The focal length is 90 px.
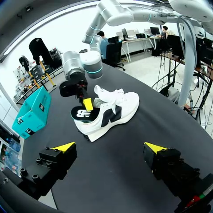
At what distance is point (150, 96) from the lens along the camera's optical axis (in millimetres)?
435

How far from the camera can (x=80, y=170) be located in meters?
0.278

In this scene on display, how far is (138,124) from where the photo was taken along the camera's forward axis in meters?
0.350

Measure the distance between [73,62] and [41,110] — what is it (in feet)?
1.399

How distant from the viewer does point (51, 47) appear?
2.213 meters

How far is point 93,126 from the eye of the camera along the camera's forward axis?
32.1cm

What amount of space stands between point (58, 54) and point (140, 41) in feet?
10.857

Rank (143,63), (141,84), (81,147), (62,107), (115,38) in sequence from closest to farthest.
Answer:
(81,147), (141,84), (62,107), (115,38), (143,63)

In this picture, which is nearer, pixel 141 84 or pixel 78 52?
pixel 141 84

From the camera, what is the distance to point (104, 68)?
35.82 inches

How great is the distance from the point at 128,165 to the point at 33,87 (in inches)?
128.87

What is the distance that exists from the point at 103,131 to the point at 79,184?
0.227m

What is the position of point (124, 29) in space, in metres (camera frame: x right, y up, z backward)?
(0.556, 2.596, -2.345)

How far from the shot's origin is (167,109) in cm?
35.0

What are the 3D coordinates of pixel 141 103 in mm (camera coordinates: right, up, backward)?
(168, 16, -425)

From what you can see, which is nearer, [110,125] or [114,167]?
[114,167]

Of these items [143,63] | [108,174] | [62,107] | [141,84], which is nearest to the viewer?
[108,174]

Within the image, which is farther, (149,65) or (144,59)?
(144,59)

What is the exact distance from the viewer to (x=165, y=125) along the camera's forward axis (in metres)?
0.303

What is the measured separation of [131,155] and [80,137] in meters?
0.230

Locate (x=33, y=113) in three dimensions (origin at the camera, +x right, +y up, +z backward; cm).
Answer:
(-45.1, -3.9, -45.3)

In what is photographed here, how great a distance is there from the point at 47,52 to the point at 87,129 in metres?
2.343

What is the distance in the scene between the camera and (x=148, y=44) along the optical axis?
334.5cm
